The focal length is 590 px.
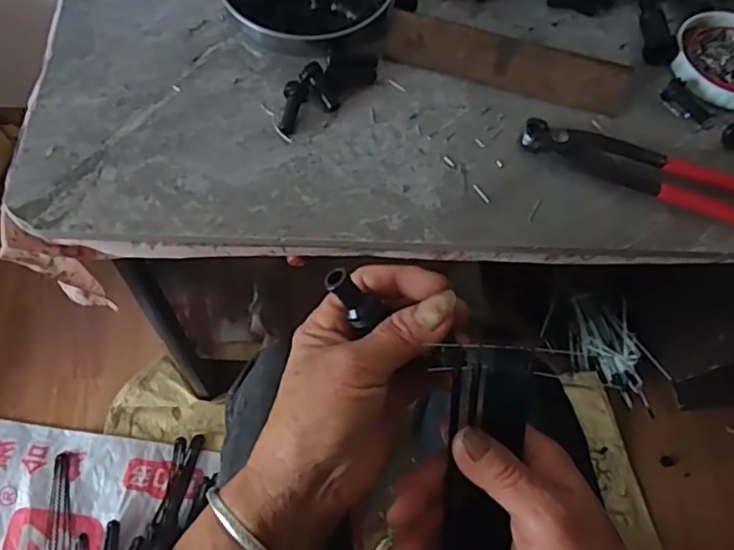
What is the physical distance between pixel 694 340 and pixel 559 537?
2.802 feet

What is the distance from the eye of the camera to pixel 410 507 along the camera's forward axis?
0.292 meters

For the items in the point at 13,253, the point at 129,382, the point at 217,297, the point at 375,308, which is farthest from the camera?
the point at 217,297

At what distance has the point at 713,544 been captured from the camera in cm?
111.4

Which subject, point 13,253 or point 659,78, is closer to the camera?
point 13,253

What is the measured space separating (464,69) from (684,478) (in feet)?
3.350

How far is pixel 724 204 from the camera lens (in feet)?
1.397

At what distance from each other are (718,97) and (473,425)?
0.349 m

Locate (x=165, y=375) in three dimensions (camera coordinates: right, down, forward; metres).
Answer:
(-0.366, 0.181, 1.047)

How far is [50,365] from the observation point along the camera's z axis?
1.088 meters

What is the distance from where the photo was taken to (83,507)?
979mm

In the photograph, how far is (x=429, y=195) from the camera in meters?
0.409

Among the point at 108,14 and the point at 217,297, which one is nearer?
the point at 108,14

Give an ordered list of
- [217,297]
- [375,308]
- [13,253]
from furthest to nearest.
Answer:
[217,297]
[13,253]
[375,308]

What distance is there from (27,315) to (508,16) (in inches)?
40.30

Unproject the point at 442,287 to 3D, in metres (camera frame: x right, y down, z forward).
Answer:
(0.037, 0.006, 0.295)

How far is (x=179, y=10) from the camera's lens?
0.460 m

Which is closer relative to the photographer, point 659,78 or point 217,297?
point 659,78

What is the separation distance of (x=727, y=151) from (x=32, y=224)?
0.495m

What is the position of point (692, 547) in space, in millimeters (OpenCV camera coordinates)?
(579, 488, 1107)

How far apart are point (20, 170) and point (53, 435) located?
2.674 feet

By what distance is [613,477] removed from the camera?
1.129m

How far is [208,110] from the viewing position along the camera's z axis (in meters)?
0.422
